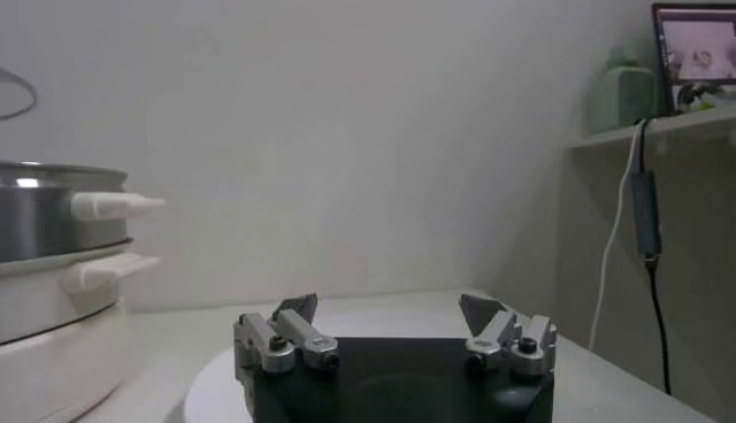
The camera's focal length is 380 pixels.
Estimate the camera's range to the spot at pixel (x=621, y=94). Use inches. ~28.1 in
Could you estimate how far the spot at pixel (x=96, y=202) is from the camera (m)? ~0.306 m
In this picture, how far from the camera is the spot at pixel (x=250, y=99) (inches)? ~26.4 in
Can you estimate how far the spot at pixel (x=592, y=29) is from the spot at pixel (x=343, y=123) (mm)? ~548 mm
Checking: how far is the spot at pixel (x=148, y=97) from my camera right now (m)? ~0.643 m
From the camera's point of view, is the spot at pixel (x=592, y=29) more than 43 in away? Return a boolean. False
